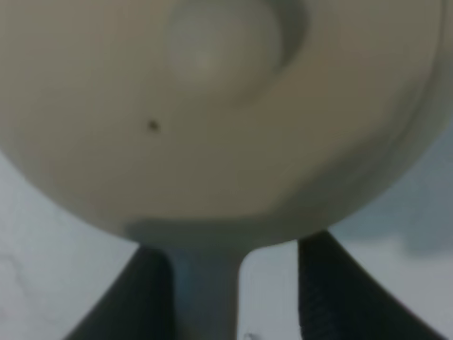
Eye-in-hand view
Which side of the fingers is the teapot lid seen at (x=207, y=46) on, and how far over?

0.003 meters left

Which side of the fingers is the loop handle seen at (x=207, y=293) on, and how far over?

0.003 meters left

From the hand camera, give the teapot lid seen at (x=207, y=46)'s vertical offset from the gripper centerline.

0.052 meters up

